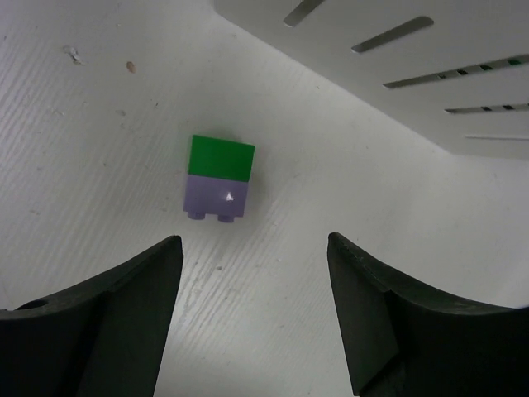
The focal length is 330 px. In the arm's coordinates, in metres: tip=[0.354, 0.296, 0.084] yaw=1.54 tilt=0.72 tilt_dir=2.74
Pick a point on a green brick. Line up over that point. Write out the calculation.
Green brick: pixel (216, 157)
Spot straight below the gripper: (240, 225)
Error right in the image ≈ -0.012 m
Error up in the image ≈ 0.037 m
Image right, in the arm's axes = (cos(yaw), sin(yaw)) = (cos(1.54), sin(1.54)) = (0.031, 1.000)
Image up, in the arm's axes = (-sin(yaw), cos(yaw)) = (-1.000, 0.031)
Move = error right × image right + error up × image up = -0.012 × (0.031, 1.000) + 0.037 × (-1.000, 0.031) = (-0.037, -0.011) m
Target = tip + move = (0.354, 0.296) + (-0.037, -0.011) = (0.317, 0.285) m
Length of the move = √((-0.037)² + (-0.011)²) = 0.039 m
Lined up to begin with (within 0.02 m)? 0.039 ≥ 0.02, so no
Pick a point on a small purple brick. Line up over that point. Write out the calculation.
Small purple brick: pixel (217, 196)
Spot straight below the gripper: (240, 225)
Error right in the image ≈ -0.013 m
Error up in the image ≈ 0.018 m
Image right, in the arm's axes = (cos(yaw), sin(yaw)) = (cos(1.54), sin(1.54)) = (0.031, 1.000)
Image up, in the arm's axes = (-sin(yaw), cos(yaw)) = (-1.000, 0.031)
Move = error right × image right + error up × image up = -0.013 × (0.031, 1.000) + 0.018 × (-1.000, 0.031) = (-0.018, -0.012) m
Target = tip + move = (0.354, 0.296) + (-0.018, -0.012) = (0.336, 0.284) m
Length of the move = √((-0.018)² + (-0.012)²) = 0.022 m
Lined up to begin with (within 0.02 m)? 0.022 ≥ 0.02, so no
